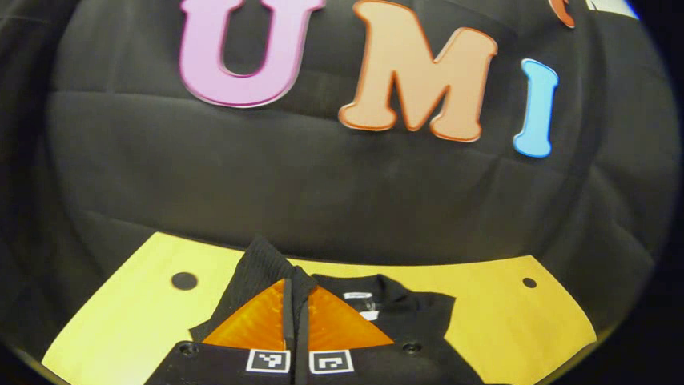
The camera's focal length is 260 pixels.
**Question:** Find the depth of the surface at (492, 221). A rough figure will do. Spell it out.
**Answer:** sixty-four centimetres

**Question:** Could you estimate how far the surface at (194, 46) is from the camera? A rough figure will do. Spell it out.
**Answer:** thirty-nine centimetres

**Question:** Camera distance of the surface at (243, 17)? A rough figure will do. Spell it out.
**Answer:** thirty-eight centimetres

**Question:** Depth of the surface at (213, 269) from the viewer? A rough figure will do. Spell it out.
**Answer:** forty-six centimetres

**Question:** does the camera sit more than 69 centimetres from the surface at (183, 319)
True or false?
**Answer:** false

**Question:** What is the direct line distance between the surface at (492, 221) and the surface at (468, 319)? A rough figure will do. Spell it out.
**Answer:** thirty-five centimetres

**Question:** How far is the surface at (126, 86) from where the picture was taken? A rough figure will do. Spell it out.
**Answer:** thirty-nine centimetres

